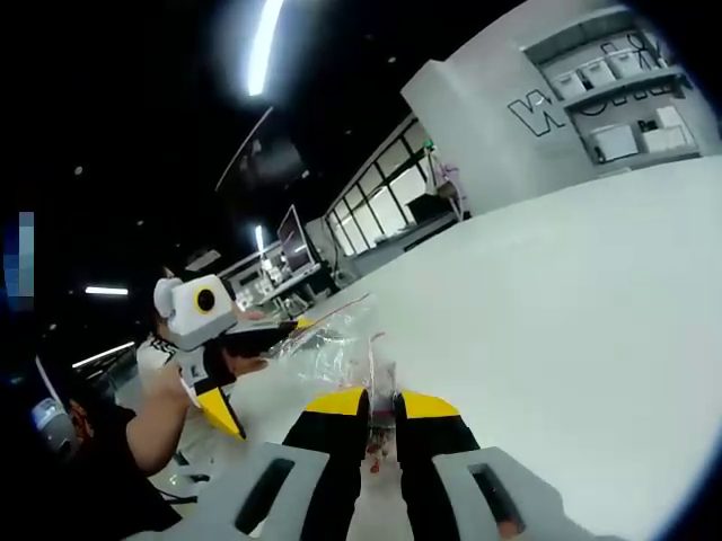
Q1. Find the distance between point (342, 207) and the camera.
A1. Looks like 573.0 centimetres.

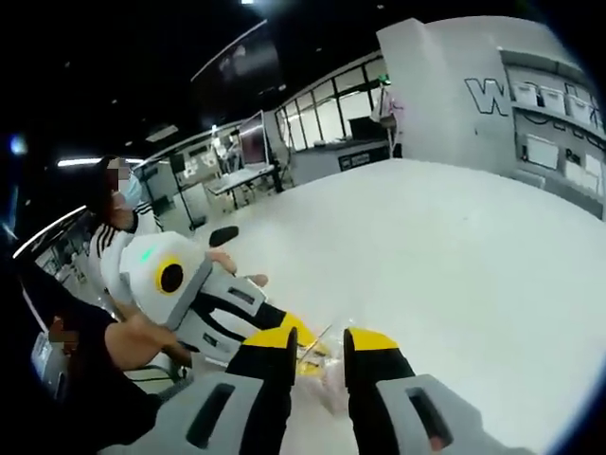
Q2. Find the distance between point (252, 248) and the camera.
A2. Looks like 47.1 centimetres.

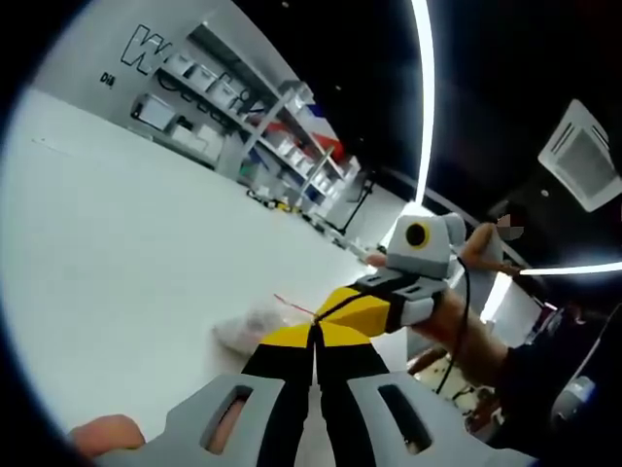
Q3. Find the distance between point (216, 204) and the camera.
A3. Looks like 53.5 centimetres.

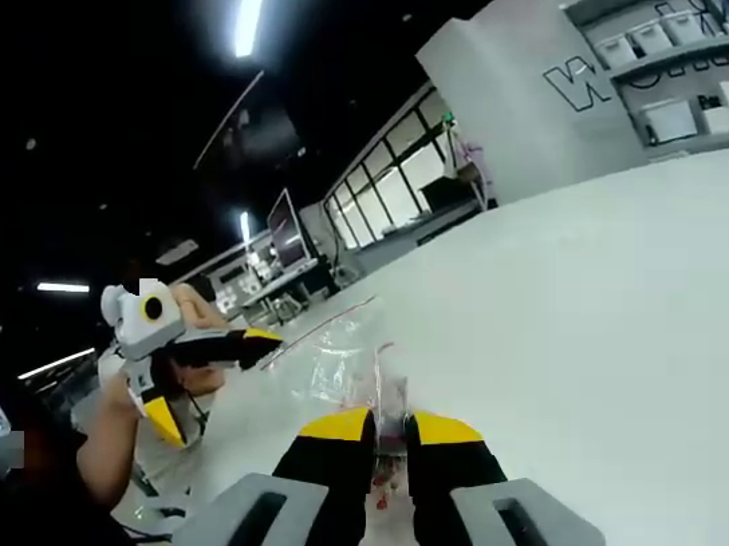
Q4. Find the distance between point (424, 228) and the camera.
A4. Looks like 254.0 centimetres.

